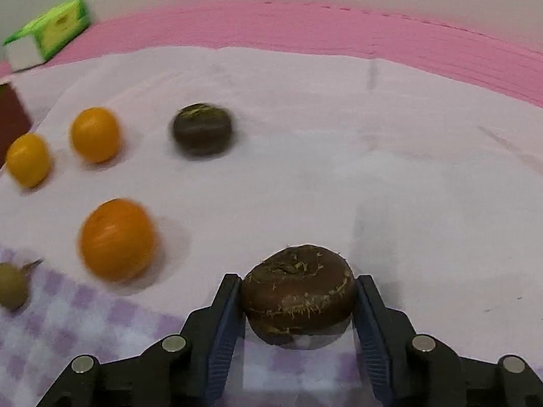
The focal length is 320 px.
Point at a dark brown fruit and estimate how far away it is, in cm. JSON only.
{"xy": [303, 290], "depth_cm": 9.8}
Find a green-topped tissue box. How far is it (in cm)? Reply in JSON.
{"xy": [55, 36], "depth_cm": 32.1}
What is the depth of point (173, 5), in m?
0.370
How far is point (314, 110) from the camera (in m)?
0.207
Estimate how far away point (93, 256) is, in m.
0.112
